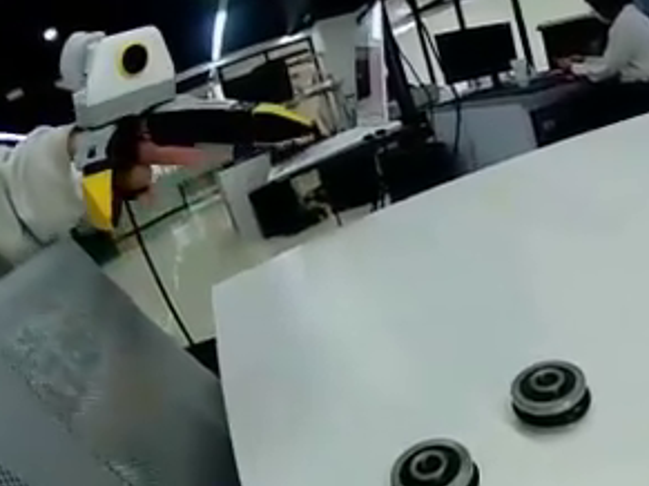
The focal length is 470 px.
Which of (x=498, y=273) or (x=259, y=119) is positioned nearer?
(x=259, y=119)

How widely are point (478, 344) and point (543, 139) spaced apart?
2.083m

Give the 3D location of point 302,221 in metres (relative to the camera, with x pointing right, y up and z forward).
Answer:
(-0.203, 0.188, 4.219)

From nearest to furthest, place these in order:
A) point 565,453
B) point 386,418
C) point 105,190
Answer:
point 565,453 < point 105,190 < point 386,418

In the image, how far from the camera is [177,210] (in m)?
5.267

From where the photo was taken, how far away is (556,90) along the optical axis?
196.5cm

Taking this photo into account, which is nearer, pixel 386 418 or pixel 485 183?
pixel 386 418

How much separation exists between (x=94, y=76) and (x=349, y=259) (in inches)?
15.07

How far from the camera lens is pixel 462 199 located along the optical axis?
2.172ft

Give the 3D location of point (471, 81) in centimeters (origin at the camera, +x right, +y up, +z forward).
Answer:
(85.9, 102.2, 271.2)

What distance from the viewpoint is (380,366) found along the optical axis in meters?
0.338

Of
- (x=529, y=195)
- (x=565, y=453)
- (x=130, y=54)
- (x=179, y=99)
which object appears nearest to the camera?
(x=565, y=453)

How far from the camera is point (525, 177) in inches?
26.43

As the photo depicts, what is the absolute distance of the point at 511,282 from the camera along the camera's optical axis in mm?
379

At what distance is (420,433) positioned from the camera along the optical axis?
0.254 meters

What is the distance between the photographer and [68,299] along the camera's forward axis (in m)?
0.323

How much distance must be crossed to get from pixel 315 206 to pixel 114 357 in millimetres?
3955

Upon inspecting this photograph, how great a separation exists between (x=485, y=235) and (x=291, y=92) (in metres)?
3.579

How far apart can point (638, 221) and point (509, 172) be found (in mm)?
340

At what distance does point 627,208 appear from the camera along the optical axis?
0.431 meters

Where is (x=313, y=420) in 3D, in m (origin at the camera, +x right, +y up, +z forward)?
(-0.012, -0.120, 0.310)

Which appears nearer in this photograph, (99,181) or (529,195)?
(99,181)

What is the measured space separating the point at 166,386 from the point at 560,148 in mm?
758
